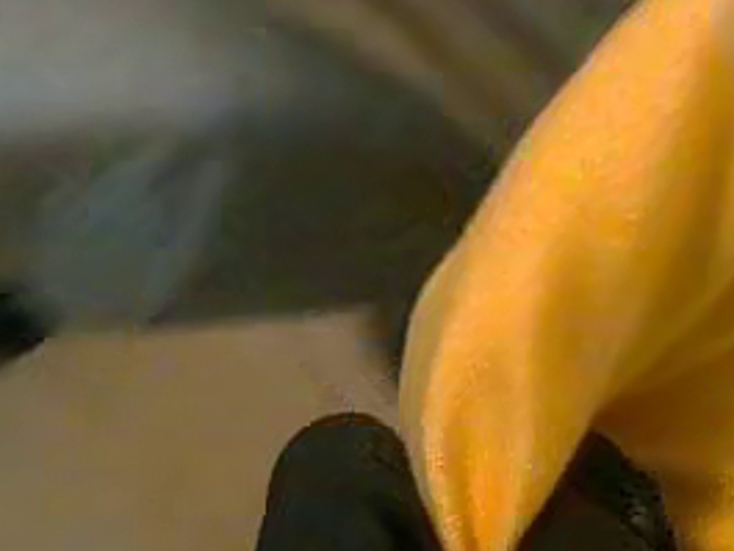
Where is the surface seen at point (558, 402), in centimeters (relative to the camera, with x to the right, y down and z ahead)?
(1.2, 0.8, 7.1)

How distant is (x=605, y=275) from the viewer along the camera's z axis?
0.07 metres

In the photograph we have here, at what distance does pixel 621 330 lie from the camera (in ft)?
0.24

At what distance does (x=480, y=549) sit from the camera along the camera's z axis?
69 mm

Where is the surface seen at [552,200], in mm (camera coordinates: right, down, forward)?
(11, -4, 70)

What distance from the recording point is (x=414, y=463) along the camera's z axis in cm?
7.1

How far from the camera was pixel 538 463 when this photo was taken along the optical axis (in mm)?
70

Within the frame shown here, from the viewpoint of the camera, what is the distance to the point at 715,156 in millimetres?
71

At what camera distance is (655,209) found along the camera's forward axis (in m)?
0.07

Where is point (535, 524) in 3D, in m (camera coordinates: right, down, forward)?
(0.011, 0.016, 0.070)

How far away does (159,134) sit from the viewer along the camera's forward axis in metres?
0.31

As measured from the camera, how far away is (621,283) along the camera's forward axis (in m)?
0.07
